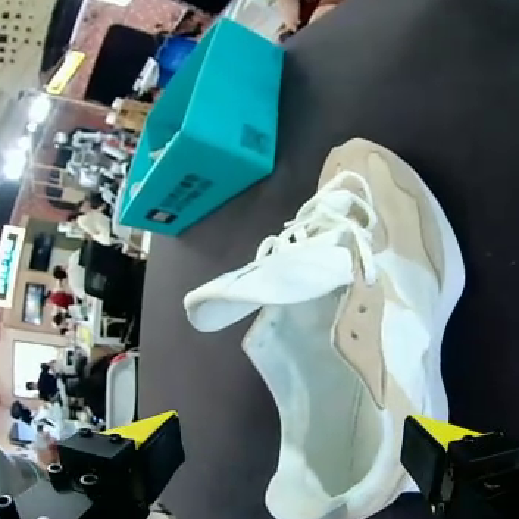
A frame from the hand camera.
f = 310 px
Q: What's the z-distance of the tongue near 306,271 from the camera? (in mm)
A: Around 137mm.
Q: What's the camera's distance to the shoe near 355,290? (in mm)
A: Around 151mm.
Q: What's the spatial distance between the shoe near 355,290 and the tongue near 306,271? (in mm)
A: Around 29mm.
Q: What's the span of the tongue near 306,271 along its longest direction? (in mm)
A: Around 87mm.
